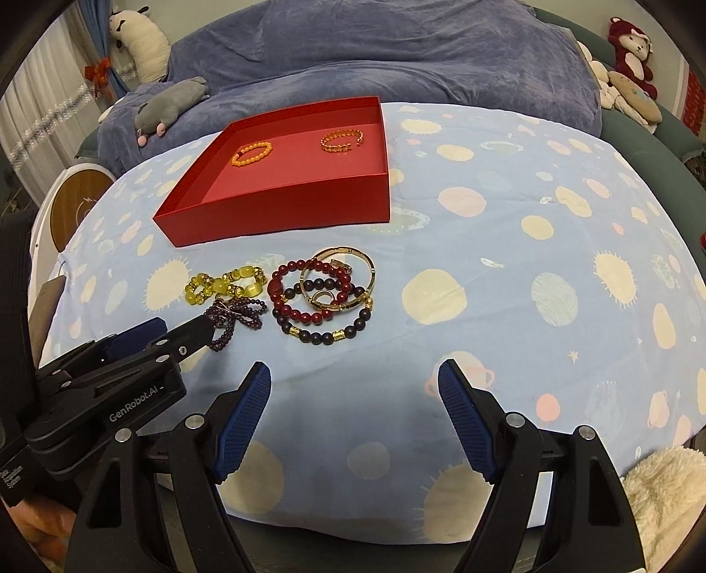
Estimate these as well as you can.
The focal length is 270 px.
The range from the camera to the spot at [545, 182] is 250 millimeters.
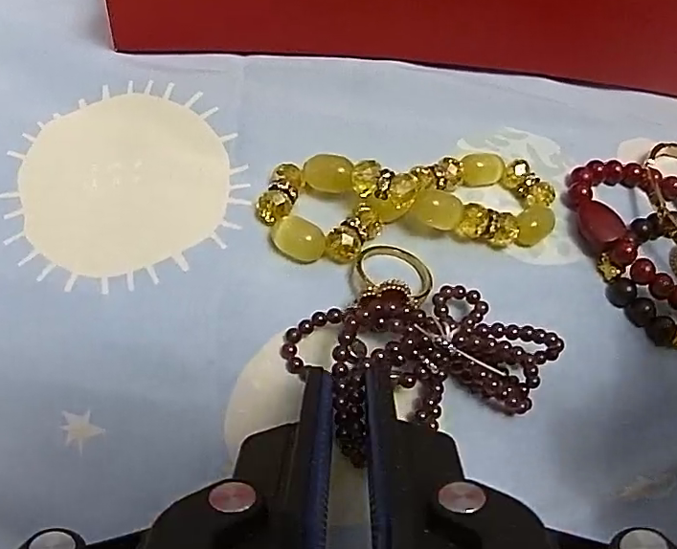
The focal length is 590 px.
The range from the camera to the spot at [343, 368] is 134 millimeters.
